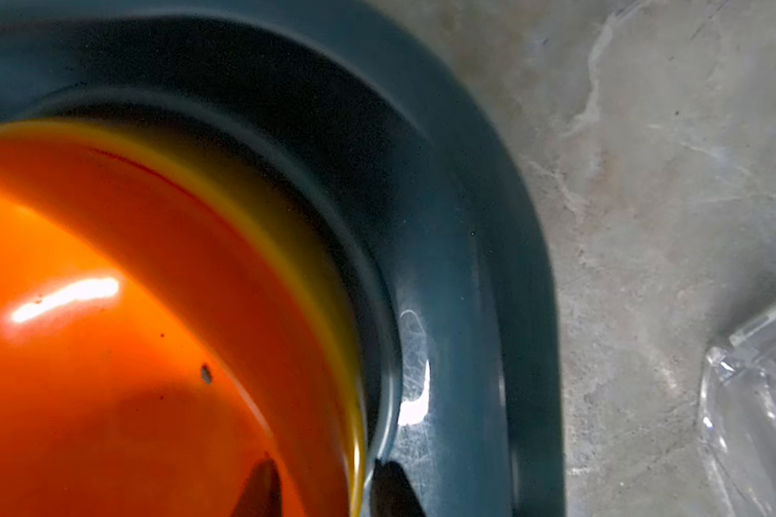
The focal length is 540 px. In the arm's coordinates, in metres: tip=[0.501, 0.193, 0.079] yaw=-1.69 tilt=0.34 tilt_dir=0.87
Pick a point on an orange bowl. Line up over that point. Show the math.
Orange bowl: at (51, 348)
Spot straight below the gripper: (384, 299)
Offset right in the image ≈ -0.072 m
Offset up in the image ≈ 0.003 m
Image right, in the arm's axes = (cos(yaw), sin(yaw)) = (cos(-1.69), sin(-1.69)) = (-0.119, -0.993)
Image up, in the arm's axes = (-sin(yaw), cos(yaw)) = (0.993, -0.119)
Move = offset right × image right + offset up × image up = -0.072 × (-0.119, -0.993) + 0.003 × (0.993, -0.119) = (0.012, 0.071) m
Goal = tip + move = (0.501, 0.193) + (0.012, 0.071) = (0.513, 0.264) m
Length of the move = √(0.012² + 0.071²) = 0.072 m
Lined up before moving (within 0.02 m)? 0.072 ≥ 0.02, so no
